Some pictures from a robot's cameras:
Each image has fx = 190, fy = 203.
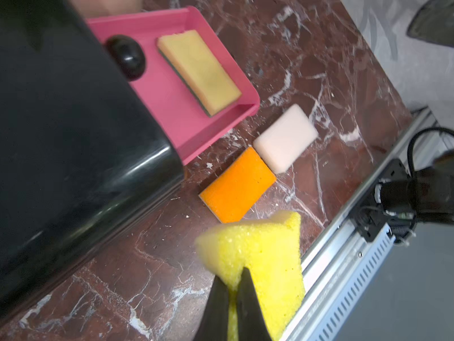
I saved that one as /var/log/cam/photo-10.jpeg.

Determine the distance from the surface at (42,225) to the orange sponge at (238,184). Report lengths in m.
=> 0.232
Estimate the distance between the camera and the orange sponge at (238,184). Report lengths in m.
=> 0.302
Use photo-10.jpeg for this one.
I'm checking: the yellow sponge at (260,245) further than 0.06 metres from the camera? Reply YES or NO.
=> YES
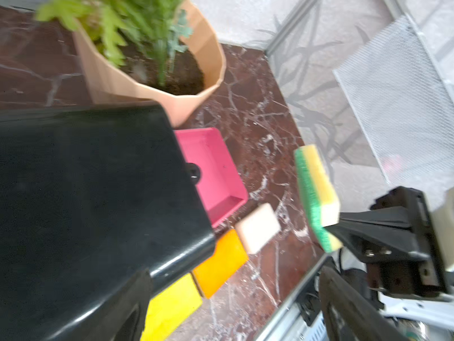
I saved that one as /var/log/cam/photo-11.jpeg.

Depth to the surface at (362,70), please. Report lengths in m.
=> 0.580
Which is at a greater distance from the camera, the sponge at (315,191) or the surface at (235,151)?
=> surface at (235,151)
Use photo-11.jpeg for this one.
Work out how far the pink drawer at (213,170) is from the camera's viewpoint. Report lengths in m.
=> 0.435
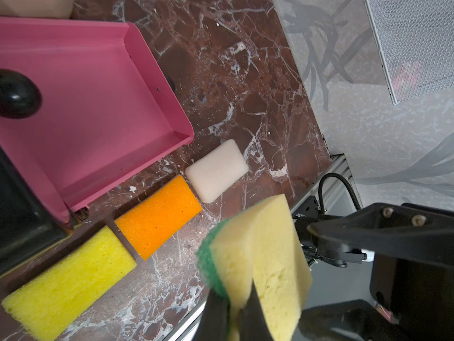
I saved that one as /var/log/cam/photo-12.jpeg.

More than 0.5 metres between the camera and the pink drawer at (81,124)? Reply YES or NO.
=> NO
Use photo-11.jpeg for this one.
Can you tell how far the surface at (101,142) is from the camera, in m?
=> 0.182
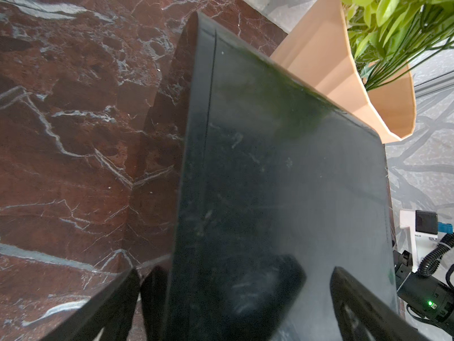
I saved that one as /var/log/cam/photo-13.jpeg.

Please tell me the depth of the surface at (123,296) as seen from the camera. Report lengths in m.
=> 0.084
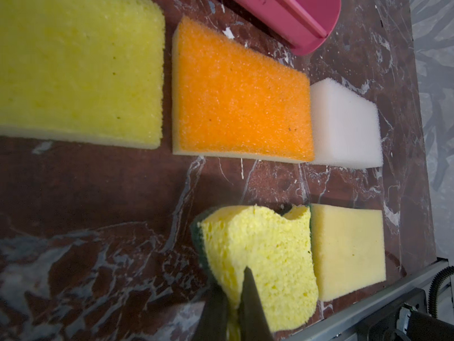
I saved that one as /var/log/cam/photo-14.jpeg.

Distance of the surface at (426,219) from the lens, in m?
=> 0.366
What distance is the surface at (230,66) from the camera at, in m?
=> 0.120
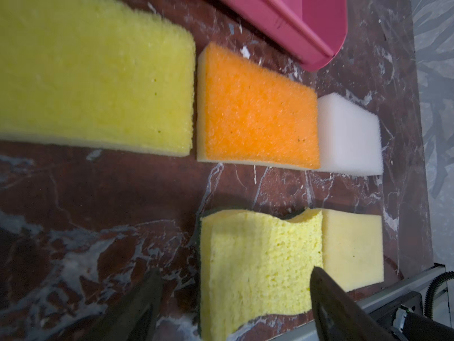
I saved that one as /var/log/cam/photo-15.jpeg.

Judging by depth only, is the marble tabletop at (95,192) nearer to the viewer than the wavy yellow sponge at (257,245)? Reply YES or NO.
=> YES
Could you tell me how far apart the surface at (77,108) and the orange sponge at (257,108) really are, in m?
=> 0.103
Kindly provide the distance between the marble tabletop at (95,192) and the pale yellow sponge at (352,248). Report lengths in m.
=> 0.220
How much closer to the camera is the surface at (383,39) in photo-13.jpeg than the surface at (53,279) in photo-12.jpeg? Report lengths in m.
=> 0.048
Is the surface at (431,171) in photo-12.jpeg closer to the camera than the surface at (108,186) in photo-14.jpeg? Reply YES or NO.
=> NO
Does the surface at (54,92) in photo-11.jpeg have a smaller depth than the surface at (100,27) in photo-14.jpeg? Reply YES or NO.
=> NO
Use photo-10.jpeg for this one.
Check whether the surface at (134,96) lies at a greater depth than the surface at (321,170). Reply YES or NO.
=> NO
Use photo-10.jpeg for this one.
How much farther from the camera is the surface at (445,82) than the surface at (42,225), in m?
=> 0.356
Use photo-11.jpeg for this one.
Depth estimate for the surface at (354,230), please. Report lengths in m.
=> 0.189
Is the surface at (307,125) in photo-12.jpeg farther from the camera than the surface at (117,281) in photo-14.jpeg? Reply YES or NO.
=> YES
